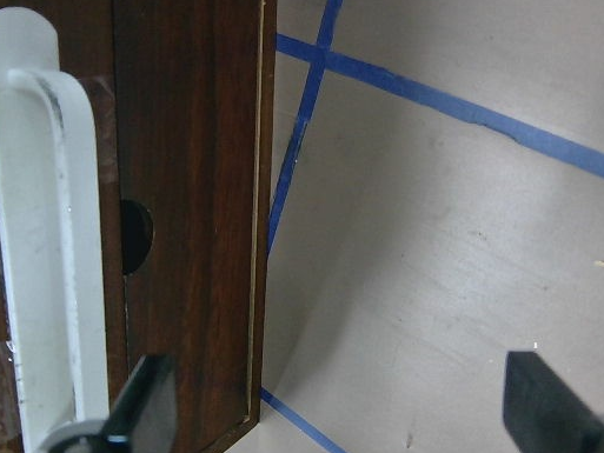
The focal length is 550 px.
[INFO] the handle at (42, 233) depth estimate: 22 centimeters.
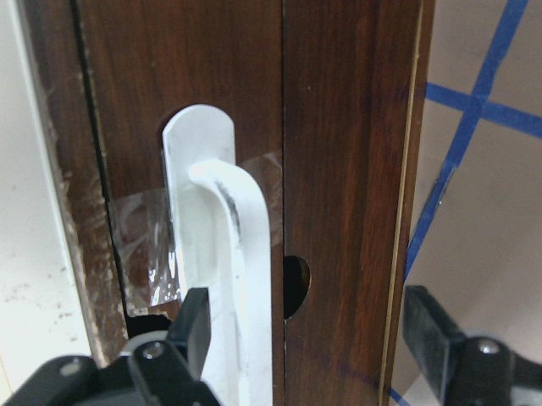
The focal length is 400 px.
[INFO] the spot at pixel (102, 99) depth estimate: 13 centimeters.
